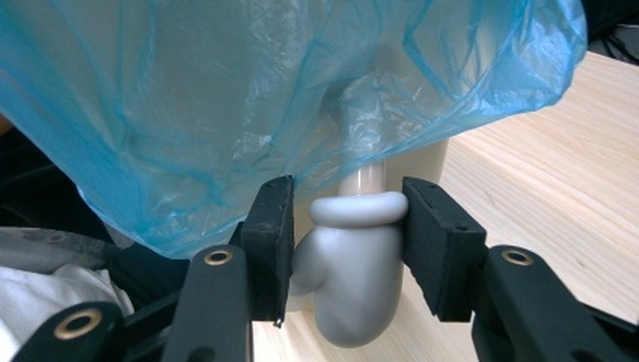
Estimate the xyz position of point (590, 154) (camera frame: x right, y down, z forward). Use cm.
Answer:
(28.8, -2.8, 34.5)

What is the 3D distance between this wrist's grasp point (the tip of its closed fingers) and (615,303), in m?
0.272

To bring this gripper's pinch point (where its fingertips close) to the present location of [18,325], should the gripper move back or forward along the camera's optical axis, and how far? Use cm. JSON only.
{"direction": "forward", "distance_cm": 14.6}

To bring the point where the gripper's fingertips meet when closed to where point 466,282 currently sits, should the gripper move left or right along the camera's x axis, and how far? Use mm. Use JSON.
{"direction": "right", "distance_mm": 25}

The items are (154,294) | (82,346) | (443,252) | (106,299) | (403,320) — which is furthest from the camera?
(154,294)

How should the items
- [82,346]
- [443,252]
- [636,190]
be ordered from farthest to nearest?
[636,190]
[443,252]
[82,346]

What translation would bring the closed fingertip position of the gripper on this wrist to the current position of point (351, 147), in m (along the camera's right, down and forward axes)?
(0.003, -0.019, 0.005)

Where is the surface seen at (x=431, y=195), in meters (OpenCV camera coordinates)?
(0.031, 0.004, 0.091)

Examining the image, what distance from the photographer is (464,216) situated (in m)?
0.079

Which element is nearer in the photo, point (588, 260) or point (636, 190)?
point (588, 260)

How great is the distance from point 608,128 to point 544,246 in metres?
0.186

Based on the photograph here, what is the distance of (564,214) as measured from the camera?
0.305m

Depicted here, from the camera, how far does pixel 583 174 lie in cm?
33.0

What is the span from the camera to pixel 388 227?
0.094 meters

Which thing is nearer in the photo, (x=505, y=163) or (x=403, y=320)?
(x=403, y=320)

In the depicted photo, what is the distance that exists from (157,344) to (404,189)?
0.074 m

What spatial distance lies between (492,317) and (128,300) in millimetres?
414

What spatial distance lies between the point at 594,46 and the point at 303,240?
78.20 inches

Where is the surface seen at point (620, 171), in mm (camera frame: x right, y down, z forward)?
(302, -9, 326)

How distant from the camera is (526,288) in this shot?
0.060 metres

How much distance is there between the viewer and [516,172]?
0.346 metres

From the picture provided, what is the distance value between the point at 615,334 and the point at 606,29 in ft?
6.730

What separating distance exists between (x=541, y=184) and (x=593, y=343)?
1.112 feet

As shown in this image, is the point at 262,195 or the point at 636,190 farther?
the point at 636,190

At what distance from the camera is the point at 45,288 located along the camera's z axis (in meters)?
0.306

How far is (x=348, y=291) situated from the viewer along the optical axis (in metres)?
0.091

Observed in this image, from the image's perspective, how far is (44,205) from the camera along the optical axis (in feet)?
1.433
